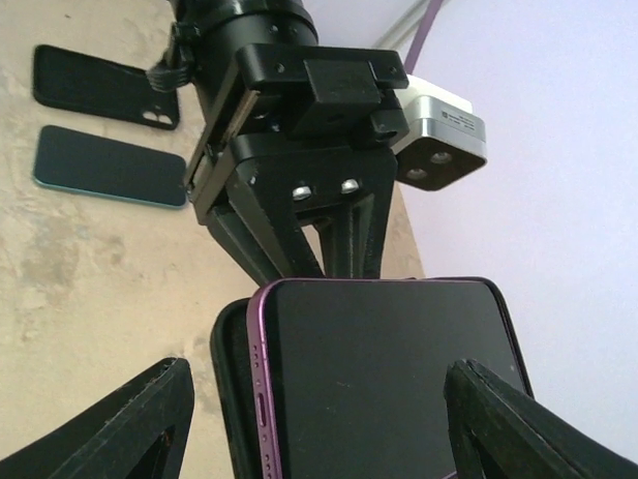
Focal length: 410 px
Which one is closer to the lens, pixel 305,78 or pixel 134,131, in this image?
Pixel 305,78.
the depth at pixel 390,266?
About 64.1 centimeters.
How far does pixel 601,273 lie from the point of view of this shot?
About 48.2 centimeters.
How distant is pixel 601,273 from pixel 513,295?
About 11.3 centimeters.
